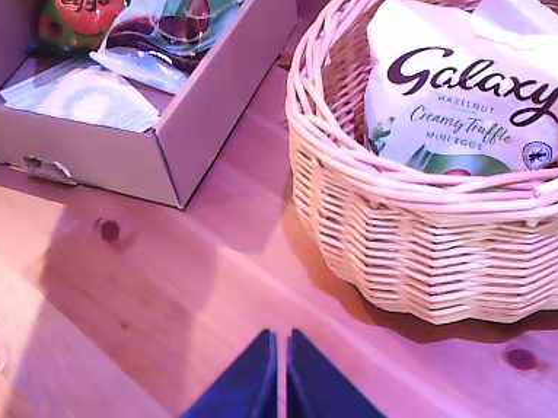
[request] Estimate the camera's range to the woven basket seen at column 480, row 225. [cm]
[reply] approximately 25.0 cm
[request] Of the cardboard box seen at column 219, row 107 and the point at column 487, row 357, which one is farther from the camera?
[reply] the cardboard box seen at column 219, row 107
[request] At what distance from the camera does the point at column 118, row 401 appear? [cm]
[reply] approximately 33.9 cm
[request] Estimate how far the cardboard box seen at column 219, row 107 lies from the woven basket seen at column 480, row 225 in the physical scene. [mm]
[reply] approximately 218 mm
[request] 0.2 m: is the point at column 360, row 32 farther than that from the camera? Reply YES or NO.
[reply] YES
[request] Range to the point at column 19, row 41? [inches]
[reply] approximately 20.2 in
